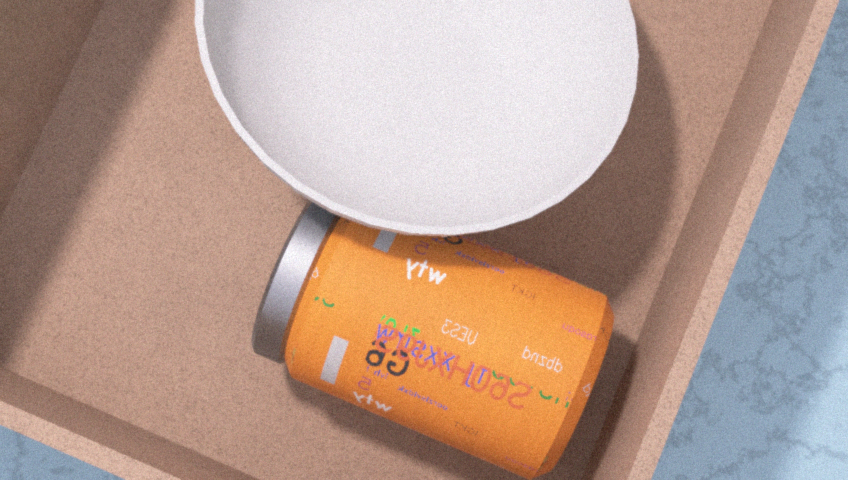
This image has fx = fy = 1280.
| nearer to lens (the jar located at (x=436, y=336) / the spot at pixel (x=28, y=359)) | the jar located at (x=436, y=336) |
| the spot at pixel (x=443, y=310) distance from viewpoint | 49 centimeters |
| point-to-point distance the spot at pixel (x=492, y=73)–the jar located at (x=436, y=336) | 13 centimeters |
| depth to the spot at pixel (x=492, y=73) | 56 centimeters |
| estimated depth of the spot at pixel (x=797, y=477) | 56 centimeters |
